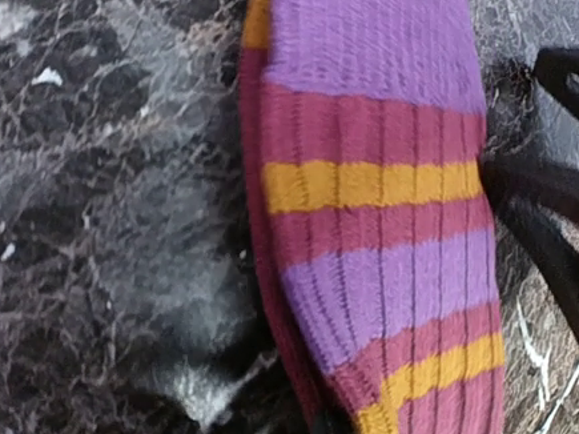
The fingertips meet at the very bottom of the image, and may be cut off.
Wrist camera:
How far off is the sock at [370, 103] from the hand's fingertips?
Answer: 76 millimetres.
